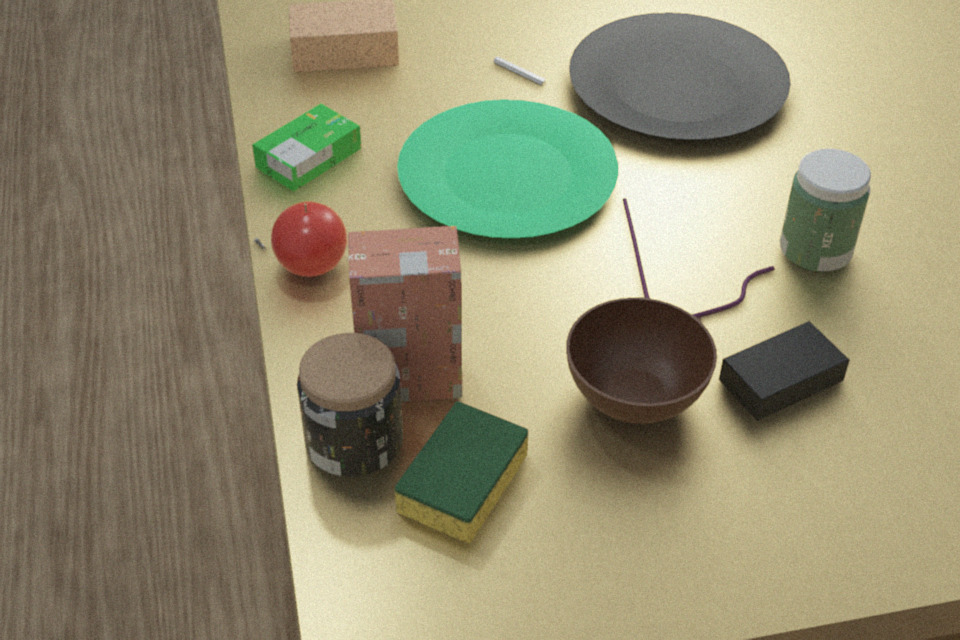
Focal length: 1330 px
Tell me how wide the box at <783, 370> is.
0.07 metres
how long the box at <783, 370> is?
0.11 metres
closer one? the box at <783, 370> / the plate at <679, 75>
the box
From the plate at <679, 75>, how far is the box at <783, 370>?
0.52 metres
